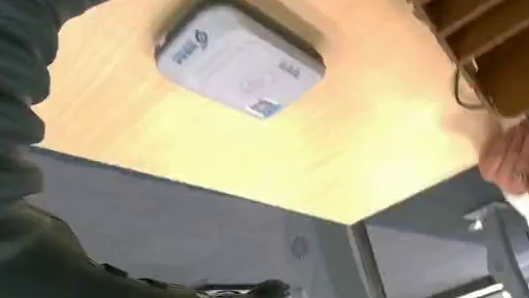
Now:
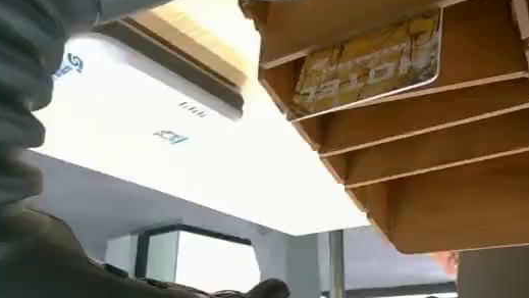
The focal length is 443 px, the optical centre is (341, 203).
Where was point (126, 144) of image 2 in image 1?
[213, 140]
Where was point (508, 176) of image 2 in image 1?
out of view
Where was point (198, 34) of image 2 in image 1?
out of view
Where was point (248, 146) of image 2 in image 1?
[317, 116]
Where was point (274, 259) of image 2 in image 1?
[318, 279]
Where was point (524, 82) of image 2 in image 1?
out of view
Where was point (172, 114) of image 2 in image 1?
[270, 78]
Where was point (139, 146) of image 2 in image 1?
[223, 139]
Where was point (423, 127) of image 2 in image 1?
out of view
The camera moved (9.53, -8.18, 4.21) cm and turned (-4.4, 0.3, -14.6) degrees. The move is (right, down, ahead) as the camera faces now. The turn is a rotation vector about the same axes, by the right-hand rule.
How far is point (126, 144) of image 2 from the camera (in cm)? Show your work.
In image 1: (213, 140)
Lens distortion: small
Without the rotation = (213, 140) rotated by (4.4, -0.3, 14.6) degrees = (233, 74)
Parallax in x = 233 − 126 = 107 px
Pixels from centre = 233 − 341 = -108 px
Depth = (focal length × move right − pixels from centre × move ahead) ÷ parallax = (443 × 9.53 − (-108) × 4.21) ÷ 107 = (4221.79 − (-454.68)) ÷ 107 = 4676.47 ÷ 107 = 43.7 cm
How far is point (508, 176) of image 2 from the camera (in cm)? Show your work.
In image 1: out of view, so can't triangulate
Depth by eye ≈ 24.3 cm
